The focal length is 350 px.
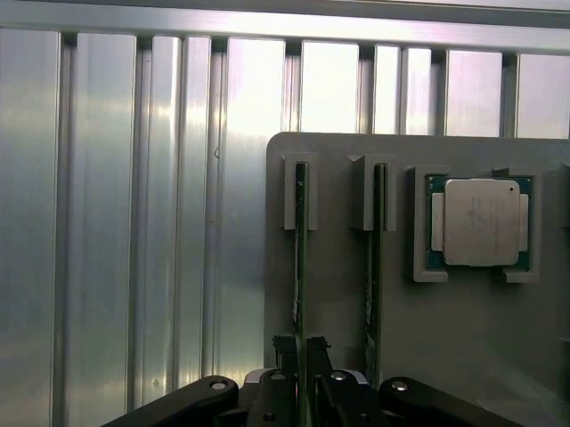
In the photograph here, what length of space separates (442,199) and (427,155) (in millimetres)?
27

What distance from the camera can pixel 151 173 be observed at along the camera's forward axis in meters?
0.187

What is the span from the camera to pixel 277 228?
0.182 m

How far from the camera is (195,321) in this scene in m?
0.189

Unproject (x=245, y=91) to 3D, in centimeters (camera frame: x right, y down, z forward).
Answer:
(-2.1, -6.8, 18.7)

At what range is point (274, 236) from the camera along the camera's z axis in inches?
7.17

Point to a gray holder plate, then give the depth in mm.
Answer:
(428,338), 183 mm

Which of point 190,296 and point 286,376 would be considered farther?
point 190,296

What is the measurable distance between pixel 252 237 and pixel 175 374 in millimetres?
85

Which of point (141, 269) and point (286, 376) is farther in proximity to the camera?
point (141, 269)

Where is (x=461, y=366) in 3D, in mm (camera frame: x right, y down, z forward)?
(94, 80, 185)

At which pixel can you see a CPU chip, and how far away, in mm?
(481, 222), 170 mm

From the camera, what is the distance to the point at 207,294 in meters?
0.189

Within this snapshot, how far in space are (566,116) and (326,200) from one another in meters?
0.144

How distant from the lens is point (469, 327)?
184mm

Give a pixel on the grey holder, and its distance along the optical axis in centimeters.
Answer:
[410, 347], 18.3 centimeters

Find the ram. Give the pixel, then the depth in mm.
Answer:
(301, 249), 163 mm

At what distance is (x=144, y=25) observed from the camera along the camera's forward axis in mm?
186

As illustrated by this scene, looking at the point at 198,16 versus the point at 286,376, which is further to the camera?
the point at 198,16

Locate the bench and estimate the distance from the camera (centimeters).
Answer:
[116,222], 18.6 centimeters

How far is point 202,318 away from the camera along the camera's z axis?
0.189 metres

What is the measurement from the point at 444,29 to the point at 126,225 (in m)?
0.203
